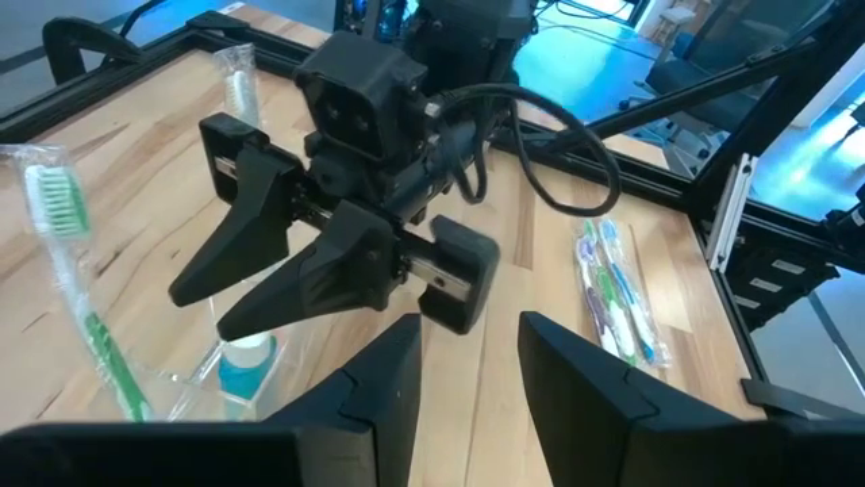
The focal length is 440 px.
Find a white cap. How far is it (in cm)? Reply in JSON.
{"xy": [245, 352], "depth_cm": 21.7}
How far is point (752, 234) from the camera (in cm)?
61.4
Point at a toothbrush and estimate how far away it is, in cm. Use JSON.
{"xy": [58, 209], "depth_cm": 17.1}
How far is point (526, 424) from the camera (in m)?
0.330
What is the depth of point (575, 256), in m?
0.485
